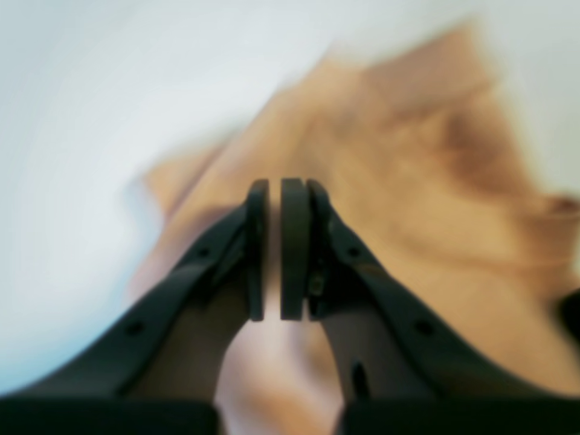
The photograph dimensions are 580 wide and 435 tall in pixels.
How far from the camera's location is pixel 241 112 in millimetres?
171

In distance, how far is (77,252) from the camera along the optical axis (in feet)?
0.463

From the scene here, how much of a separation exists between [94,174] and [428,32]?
20.3cm

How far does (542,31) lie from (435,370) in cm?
25.0

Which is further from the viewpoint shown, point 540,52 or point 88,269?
point 540,52

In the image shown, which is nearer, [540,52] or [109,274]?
[109,274]

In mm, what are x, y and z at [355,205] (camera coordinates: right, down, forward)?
(31, -6, 155)

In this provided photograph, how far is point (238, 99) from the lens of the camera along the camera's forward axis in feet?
0.566

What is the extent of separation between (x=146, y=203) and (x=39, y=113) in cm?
7.4

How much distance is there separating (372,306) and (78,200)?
14.2 cm

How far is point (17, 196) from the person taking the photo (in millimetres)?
146

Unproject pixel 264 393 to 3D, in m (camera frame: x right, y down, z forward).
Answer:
(-0.010, 0.069, 0.127)

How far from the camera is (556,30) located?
0.689 ft

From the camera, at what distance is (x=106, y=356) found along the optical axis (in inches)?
2.13

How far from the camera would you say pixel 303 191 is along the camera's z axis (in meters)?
0.104

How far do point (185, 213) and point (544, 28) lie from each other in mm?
247

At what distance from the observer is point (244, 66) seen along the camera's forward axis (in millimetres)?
179

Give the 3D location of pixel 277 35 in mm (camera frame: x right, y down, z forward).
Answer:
(-7, -104, 188)

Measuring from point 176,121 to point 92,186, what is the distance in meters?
0.051

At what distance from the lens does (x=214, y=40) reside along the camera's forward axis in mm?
183

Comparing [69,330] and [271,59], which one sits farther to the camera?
[271,59]
